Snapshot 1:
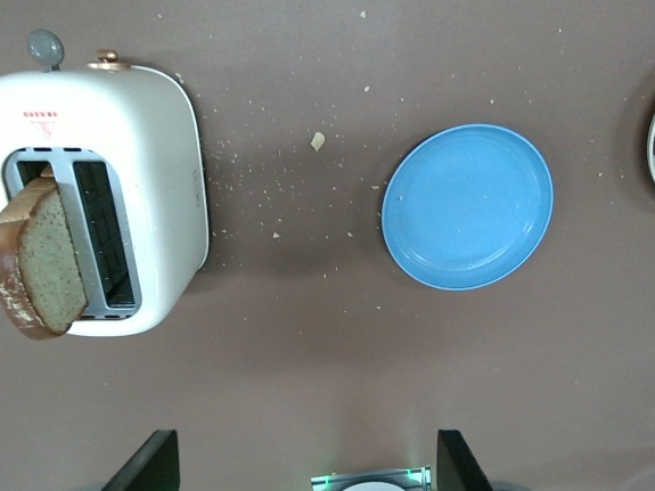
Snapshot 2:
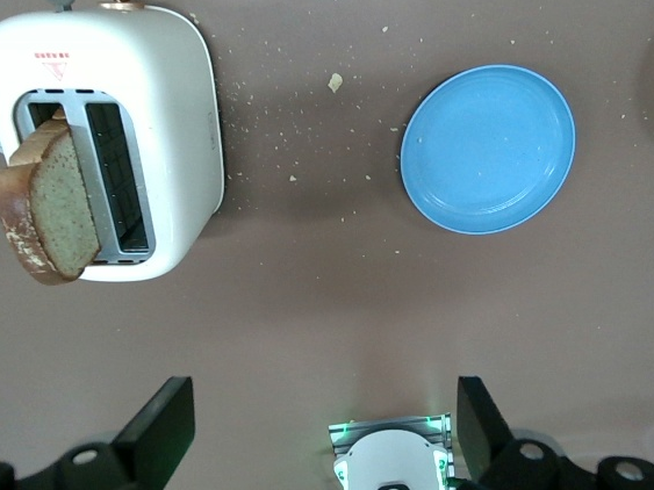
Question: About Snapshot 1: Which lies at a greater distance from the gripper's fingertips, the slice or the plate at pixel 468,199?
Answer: plate

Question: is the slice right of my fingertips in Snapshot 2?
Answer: No.

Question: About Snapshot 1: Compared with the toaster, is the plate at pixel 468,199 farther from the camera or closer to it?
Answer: farther

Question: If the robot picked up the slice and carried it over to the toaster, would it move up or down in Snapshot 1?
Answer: up

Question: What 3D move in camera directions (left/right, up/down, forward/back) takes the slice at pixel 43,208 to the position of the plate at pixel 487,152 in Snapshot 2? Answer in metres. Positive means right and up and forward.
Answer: [0.366, 0.068, 0.216]

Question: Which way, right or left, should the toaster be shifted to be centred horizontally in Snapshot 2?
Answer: right

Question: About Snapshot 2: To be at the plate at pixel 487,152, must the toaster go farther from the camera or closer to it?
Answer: farther

